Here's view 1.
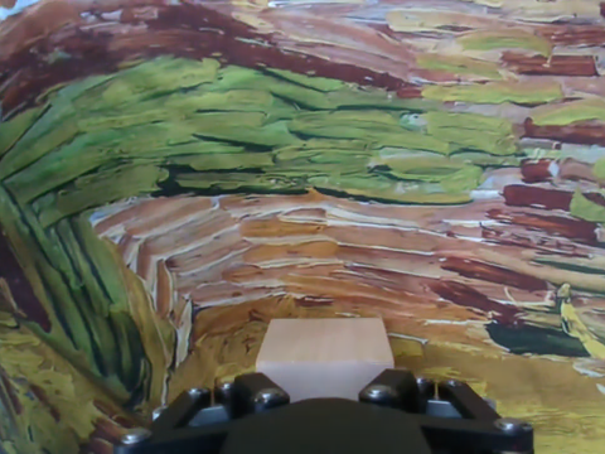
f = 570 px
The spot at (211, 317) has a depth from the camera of 0.302 meters.
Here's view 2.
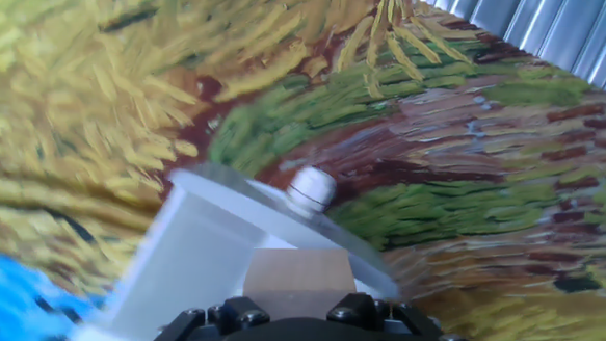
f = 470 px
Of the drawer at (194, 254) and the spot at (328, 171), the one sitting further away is the spot at (328, 171).
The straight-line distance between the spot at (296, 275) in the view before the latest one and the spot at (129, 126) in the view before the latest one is 0.114 meters.
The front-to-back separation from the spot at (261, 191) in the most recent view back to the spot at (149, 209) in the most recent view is 0.148 meters.
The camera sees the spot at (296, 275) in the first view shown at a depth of 0.297 meters.
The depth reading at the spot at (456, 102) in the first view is 0.283 meters.
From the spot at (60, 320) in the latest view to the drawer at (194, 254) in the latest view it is 0.217 meters.
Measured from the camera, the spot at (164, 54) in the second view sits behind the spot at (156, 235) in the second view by 0.159 meters.
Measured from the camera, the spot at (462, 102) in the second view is 0.478 meters away.
